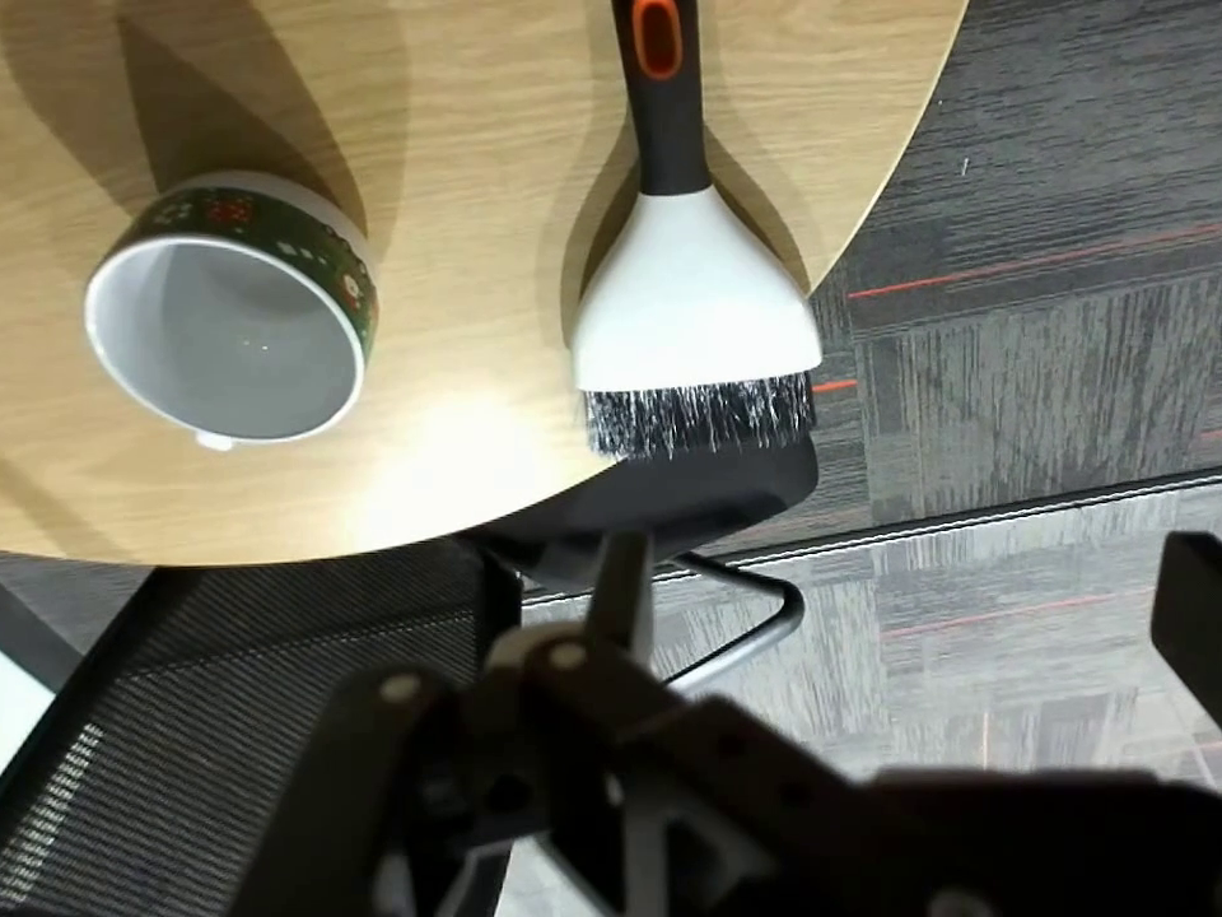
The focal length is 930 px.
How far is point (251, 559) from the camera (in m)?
0.674
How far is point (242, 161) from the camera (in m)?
0.469
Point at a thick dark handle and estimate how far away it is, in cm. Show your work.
Position in the image: (670, 125)
Edge pixels: (629, 99), (700, 93)
Size in the image = √((700 - 629)² + (99 - 93)²) = 71 px
True size ≈ 3.3 cm
Distance from the camera = focal length · true size / size in the image = 930 · 3.3 / 71 = 43.2 cm
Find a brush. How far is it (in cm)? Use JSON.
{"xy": [698, 335], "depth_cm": 52.4}
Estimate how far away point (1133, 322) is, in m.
1.565
